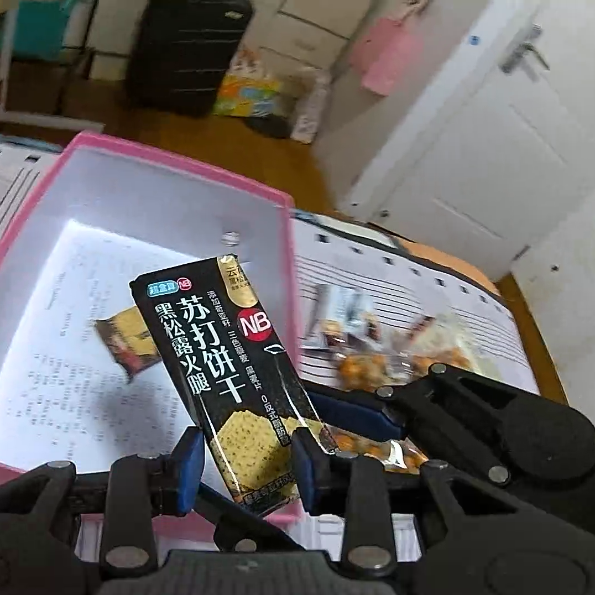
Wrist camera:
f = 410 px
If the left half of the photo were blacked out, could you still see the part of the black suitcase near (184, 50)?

no

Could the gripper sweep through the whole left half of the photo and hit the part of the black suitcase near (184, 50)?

yes

